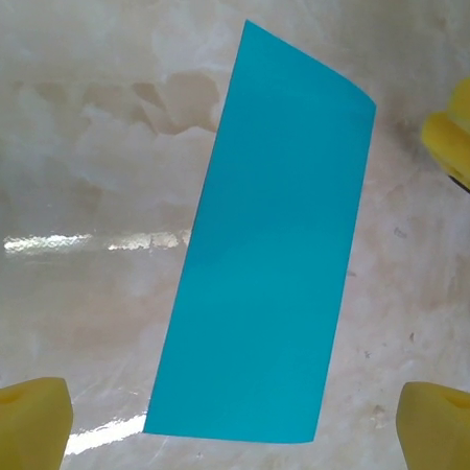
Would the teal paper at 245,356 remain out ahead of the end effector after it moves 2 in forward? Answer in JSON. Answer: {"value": true}
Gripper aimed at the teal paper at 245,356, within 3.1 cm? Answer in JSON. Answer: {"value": false}
